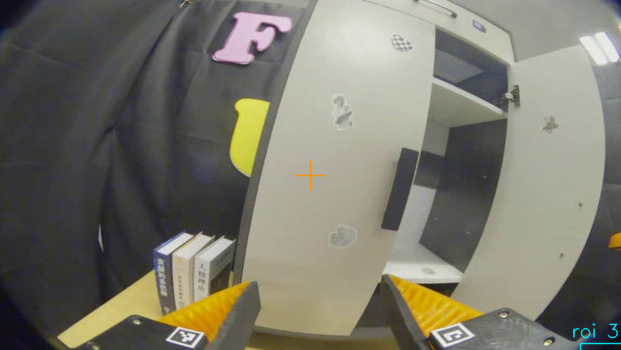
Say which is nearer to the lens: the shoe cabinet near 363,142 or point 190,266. shoe cabinet near 363,142
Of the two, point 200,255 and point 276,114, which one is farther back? point 200,255
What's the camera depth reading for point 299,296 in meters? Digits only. 0.408
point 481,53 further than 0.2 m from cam yes
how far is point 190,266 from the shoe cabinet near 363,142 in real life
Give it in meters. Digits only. 0.462
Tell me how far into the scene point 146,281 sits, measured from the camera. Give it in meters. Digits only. 0.585
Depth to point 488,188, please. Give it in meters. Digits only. 0.459
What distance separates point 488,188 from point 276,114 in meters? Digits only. 0.523
